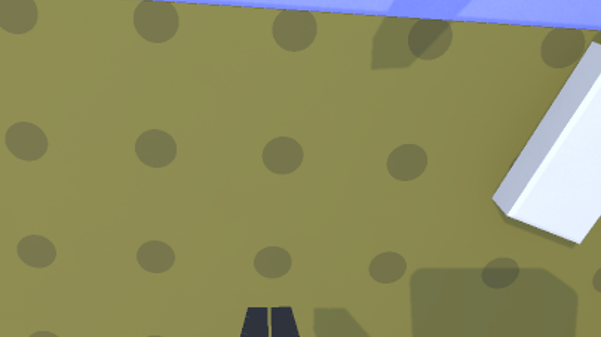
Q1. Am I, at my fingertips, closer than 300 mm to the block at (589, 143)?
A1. yes

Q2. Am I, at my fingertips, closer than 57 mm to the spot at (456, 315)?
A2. no

